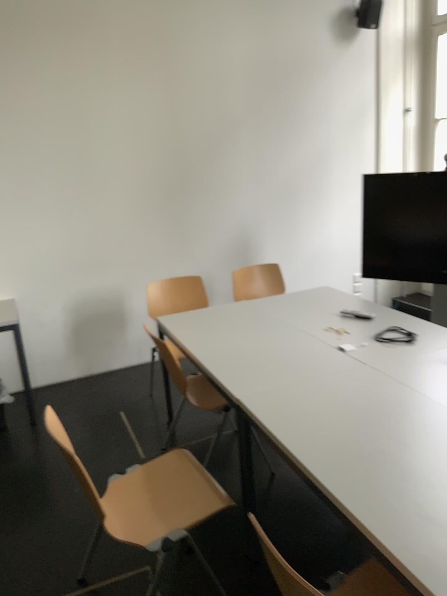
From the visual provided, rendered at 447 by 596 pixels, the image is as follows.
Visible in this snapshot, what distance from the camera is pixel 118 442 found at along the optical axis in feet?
9.84

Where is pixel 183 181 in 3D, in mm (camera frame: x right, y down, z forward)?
(-310, -882, 4027)

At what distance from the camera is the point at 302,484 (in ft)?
8.07

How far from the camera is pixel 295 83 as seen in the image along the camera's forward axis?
13.9ft

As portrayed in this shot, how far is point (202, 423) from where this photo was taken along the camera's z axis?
3.14 m

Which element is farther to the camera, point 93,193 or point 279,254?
point 279,254

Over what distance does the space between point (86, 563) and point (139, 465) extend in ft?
1.64

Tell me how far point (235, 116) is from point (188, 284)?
1.53 meters

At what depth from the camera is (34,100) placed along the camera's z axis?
11.3 ft

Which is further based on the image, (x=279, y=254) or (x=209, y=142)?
(x=279, y=254)

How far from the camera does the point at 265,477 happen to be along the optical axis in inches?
102

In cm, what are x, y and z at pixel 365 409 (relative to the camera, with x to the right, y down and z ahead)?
(49, 41, 173)

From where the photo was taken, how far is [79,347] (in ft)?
13.0

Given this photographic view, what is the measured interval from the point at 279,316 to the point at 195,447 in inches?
34.7

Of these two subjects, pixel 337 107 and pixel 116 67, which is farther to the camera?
pixel 337 107

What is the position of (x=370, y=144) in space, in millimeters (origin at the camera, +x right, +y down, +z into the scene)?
(1379, -1373, 4680)

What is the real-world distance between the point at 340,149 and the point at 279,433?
3.52m

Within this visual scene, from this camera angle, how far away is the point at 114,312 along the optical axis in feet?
13.2

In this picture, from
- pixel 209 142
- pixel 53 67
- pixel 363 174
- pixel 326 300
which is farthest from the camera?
pixel 363 174

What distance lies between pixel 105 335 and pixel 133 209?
1028 mm

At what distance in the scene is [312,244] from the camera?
15.3ft

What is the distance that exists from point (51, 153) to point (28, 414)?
1.84 m

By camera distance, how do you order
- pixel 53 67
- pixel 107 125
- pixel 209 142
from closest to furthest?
pixel 53 67
pixel 107 125
pixel 209 142
